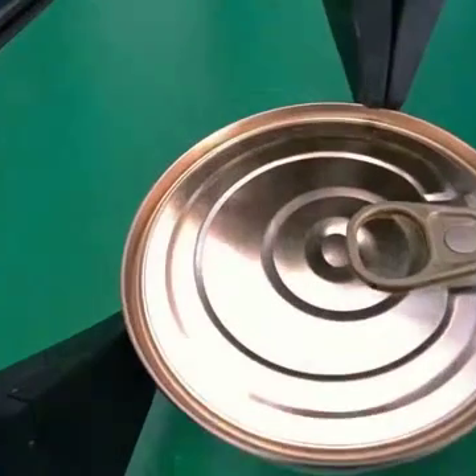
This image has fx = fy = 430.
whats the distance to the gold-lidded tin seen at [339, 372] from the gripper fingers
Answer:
approx. 3.3cm
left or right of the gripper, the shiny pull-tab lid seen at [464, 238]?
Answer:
right
